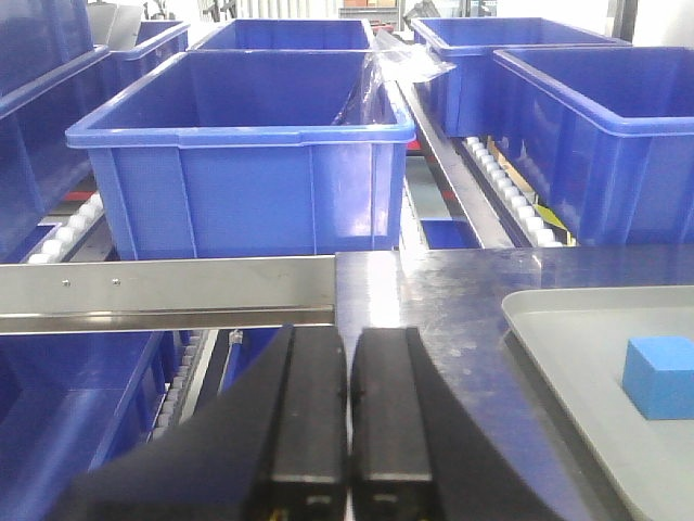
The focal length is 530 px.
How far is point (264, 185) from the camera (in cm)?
56.3
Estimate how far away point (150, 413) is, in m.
1.06
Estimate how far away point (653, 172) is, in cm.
56.6
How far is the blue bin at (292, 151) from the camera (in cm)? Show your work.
Actual size ≈ 31.9 cm
Edge pixels: (92, 157), (405, 149)
Size in the image = √((405 − 92)² + (157 − 149)²) = 313 px
Distance from the camera = focal length × actual size / size in the image = 530 × 31.9 / 313 = 54.0 cm
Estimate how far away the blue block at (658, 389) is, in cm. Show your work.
Actual size ≈ 4.9 cm
Edge pixels: (658, 337), (658, 418)
Size in the image = 418 − 337 = 81 px
Distance from the camera = focal length × actual size / size in the image = 530 × 4.9 / 81 = 32.1 cm
